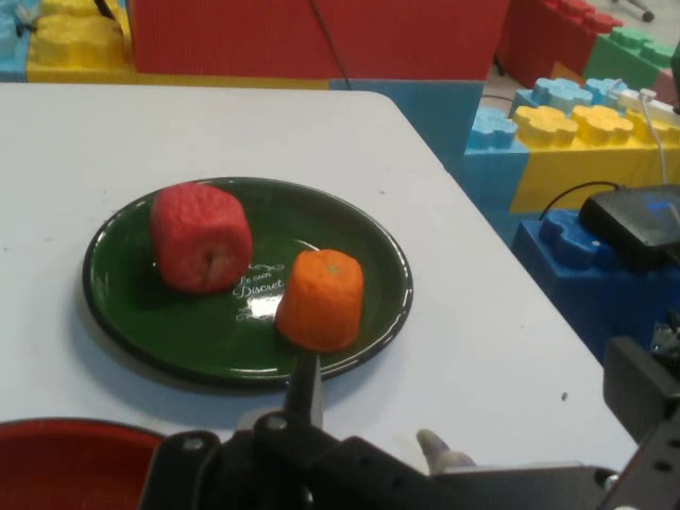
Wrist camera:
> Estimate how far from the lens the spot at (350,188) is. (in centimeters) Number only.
61.9
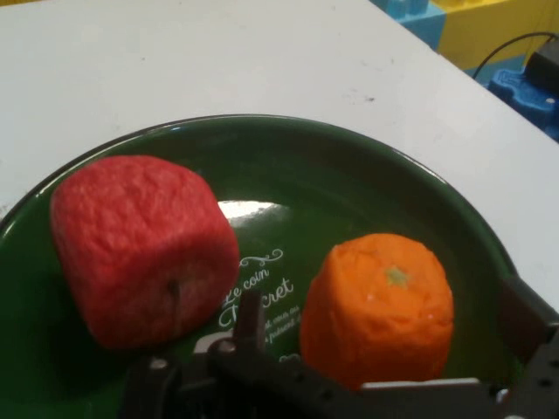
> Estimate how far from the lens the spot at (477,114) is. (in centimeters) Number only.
36.6
